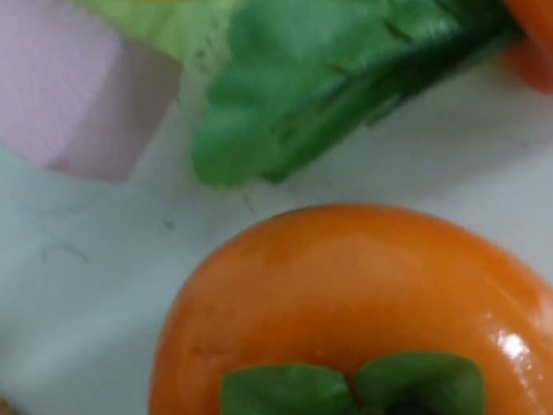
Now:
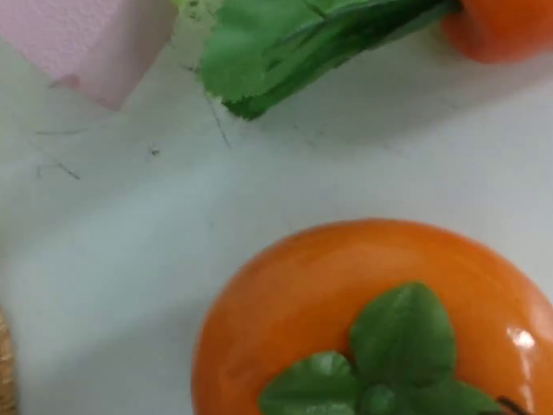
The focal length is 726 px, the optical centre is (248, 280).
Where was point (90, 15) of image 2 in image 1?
[68, 91]
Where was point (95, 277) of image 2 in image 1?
[114, 372]
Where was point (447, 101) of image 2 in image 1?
[517, 140]
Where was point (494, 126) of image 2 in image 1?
out of view
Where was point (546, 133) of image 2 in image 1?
out of view
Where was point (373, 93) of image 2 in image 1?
[423, 138]
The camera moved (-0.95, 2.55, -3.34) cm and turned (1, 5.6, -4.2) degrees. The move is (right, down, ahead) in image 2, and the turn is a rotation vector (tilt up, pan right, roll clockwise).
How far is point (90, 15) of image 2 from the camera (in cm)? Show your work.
Same point in image 1: (68, 91)
Lens distortion: small
Corrected for the turn = (68, 91) rotated by (-1, -5.6, 4.2) degrees = (6, 84)
Parallax in x = 6 - 90 = -84 px
Pixels from centre = 6 - 248 = -242 px
Depth = (focal length * move right - pixels from centre * move ahead) / parallax = (726 * (-0.95) - (-242) * (-3.34)) / (-84) = (-689.7 - 808.28) / (-84) = -1497.98 / (-84) = 17.8 cm
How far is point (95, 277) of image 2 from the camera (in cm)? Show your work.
Same point in image 1: (114, 372)
Lens distortion: small
Corrected for the turn = (114, 372) rotated by (-1, -5.6, 4.2) degrees = (32, 374)
Parallax in y = 374 - 277 = 97 px
Pixels from centre = 374 - 280 = 94 px
Depth = (focal length * move down - pixels from centre * move ahead) / parallax = (726 * 2.55 - 94 * (-3.34)) / 97 = (1851.3 - (-313.96)) / 97 = 2165.26 / 97 = 22.3 cm
